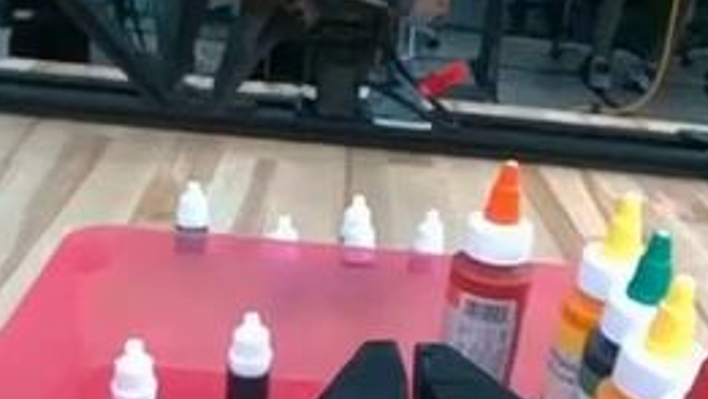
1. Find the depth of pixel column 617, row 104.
~142.2 inches
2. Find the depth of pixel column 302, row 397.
~15.8 inches
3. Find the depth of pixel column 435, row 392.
~3.5 inches
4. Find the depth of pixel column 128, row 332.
~15.9 inches
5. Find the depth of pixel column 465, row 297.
~14.6 inches
